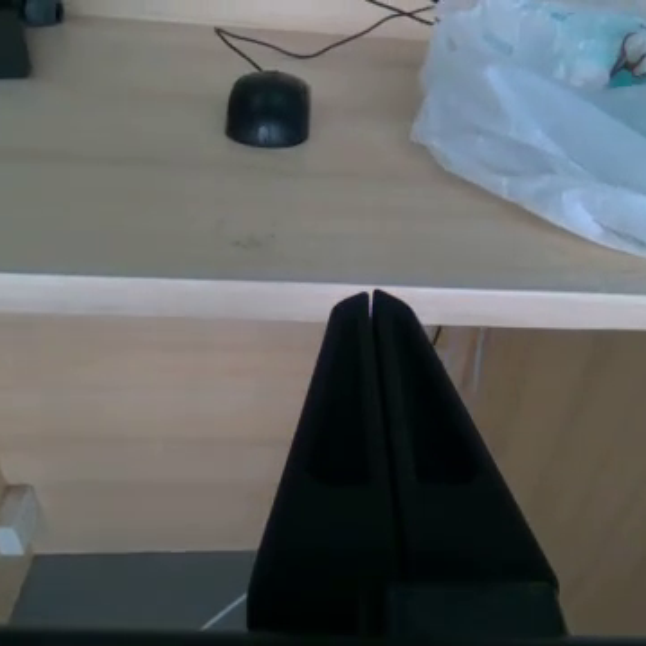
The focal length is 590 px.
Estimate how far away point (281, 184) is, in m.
0.310
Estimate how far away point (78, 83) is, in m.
0.395
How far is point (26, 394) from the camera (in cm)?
84.8
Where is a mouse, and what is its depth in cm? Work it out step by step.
Position in the image: (267, 116)
Edge pixels: (227, 106), (310, 113)
Apparent span = √((310 − 227)² + (113 − 106)²) = 83 px
Physical span ≈ 5.0 cm
Distance from the camera = focal length × physical span / apparent span = 590 × 5.0 / 83 = 35.5 cm
